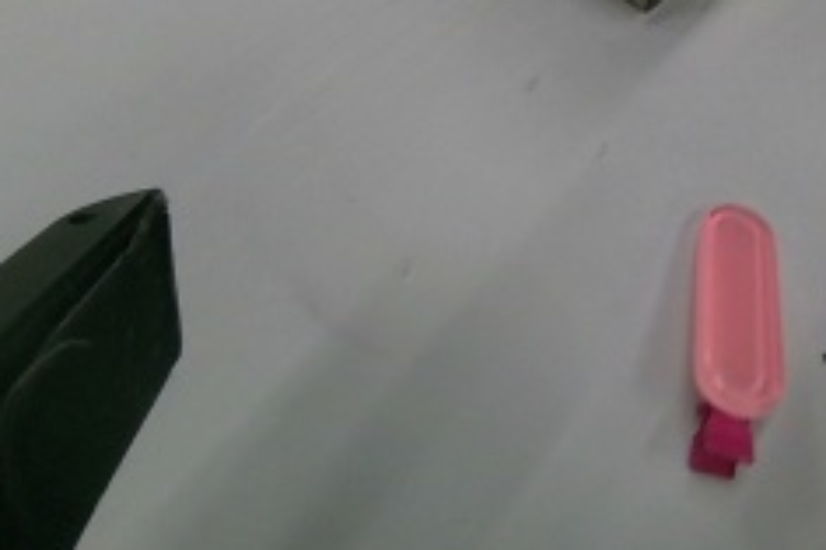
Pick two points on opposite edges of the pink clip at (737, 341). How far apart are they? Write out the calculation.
Physical span ≈ 1.6 cm
Opposite edges: (693, 340), (781, 342)
Span in pixels = √((781 - 693)² + (342 - 340)²) = 88 px
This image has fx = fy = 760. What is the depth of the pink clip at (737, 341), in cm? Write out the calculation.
Depth = focal length × physical span / span in pixels = 760 × 1.6 / 88 = 13.8 cm
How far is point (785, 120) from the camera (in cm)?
17.3
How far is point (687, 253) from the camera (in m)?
0.155
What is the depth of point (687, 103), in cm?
17.4
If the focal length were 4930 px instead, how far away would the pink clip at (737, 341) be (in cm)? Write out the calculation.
Depth = focal length × physical span / span in pixels = 4930 × 1.6 / 88 = 89.6 cm
